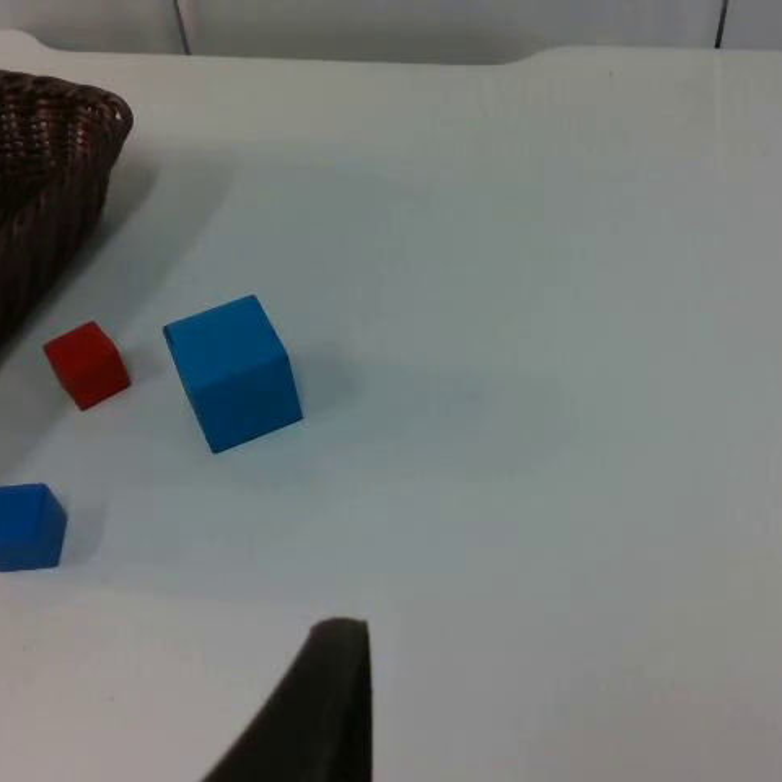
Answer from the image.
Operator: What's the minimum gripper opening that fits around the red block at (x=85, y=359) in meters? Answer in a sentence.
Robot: The breadth of the red block at (x=85, y=359) is about 0.032 metres.
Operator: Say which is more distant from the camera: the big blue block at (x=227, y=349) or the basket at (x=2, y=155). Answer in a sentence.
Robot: Between the big blue block at (x=227, y=349) and the basket at (x=2, y=155), the object deeper in the scene is the basket.
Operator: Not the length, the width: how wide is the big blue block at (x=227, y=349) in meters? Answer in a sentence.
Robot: The breadth of the big blue block at (x=227, y=349) is about 0.049 metres.
